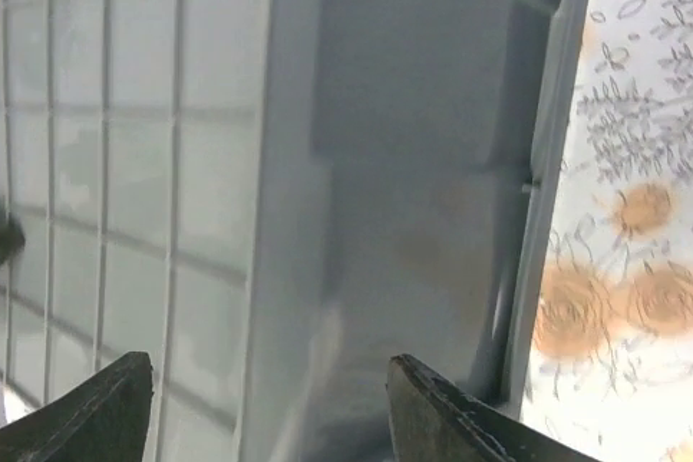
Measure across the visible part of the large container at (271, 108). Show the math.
Actual span ≈ 24.7 cm
Opposite edges: (20, 255), (543, 255)
Span in pixels = 543 - 20 = 523 px
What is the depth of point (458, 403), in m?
0.106
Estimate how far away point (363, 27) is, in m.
0.175
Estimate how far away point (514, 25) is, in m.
0.208
